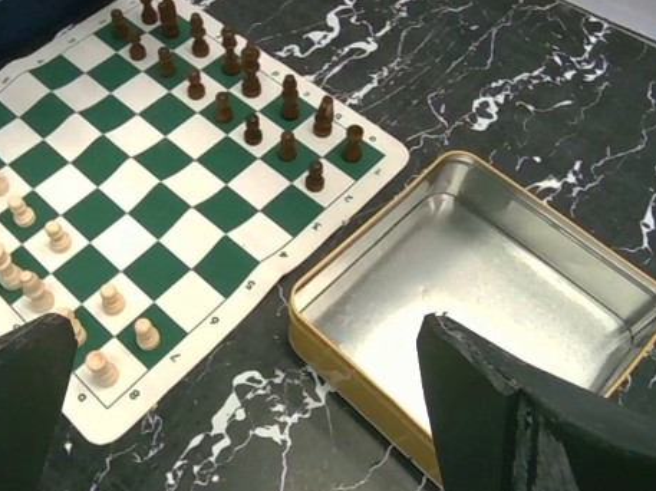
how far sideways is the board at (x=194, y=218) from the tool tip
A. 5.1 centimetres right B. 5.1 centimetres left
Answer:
B.
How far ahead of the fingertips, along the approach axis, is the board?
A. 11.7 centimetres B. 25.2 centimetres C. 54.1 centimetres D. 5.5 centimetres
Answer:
B.
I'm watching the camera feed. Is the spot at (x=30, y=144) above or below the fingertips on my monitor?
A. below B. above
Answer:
B.
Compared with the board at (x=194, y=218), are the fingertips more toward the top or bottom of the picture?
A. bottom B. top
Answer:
A.
